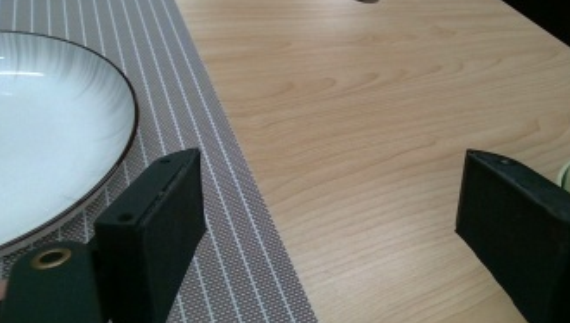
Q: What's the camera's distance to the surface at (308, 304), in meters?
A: 0.202
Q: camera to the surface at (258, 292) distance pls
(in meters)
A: 0.202
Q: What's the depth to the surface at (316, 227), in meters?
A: 0.236
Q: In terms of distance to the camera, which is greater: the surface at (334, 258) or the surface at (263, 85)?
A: surface at (263, 85)
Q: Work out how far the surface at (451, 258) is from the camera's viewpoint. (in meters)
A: 0.237
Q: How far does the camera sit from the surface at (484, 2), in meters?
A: 0.541
